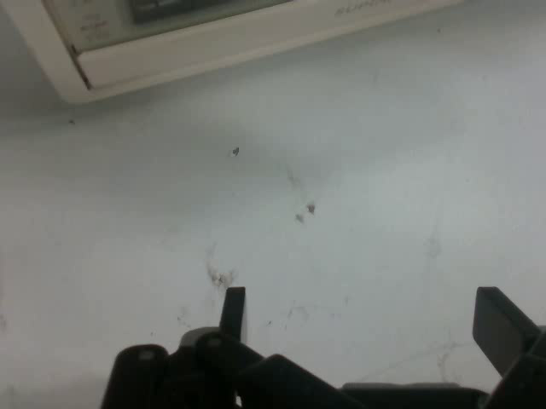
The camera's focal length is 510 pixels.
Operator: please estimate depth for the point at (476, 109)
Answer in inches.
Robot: Relative to the camera, the point at (476, 109) sits at a depth of 16.5 inches.
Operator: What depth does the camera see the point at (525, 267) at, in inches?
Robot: The distance from the camera to the point at (525, 267) comes out to 15.5 inches.
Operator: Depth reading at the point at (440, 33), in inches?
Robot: The range from the camera to the point at (440, 33) is 17.0 inches.
